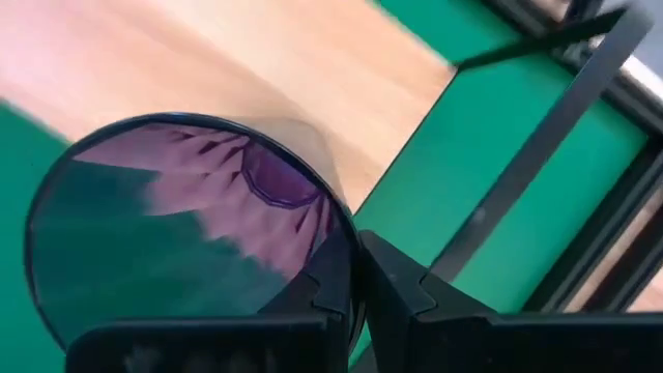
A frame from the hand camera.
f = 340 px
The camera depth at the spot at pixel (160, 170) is 13.0cm.
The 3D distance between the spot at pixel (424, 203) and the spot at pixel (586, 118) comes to 16.6cm.
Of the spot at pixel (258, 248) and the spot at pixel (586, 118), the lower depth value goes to the spot at pixel (258, 248).
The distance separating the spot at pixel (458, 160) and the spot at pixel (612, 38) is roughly 20.9cm.
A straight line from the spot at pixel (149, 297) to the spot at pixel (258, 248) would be 4.4cm long.
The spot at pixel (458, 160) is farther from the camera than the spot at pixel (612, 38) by 20.6cm.
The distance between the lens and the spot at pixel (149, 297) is 12.5cm.
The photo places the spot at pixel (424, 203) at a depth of 31.6cm.
